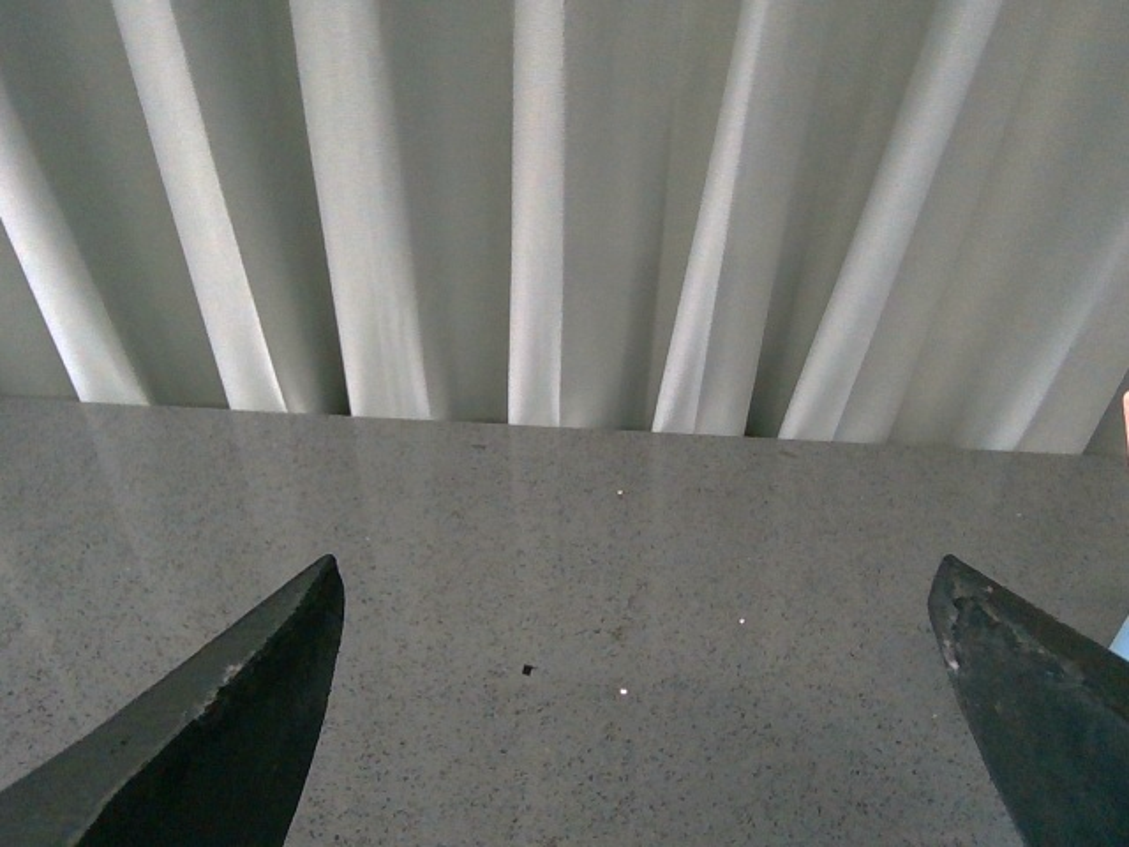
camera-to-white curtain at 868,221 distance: 521 millimeters.
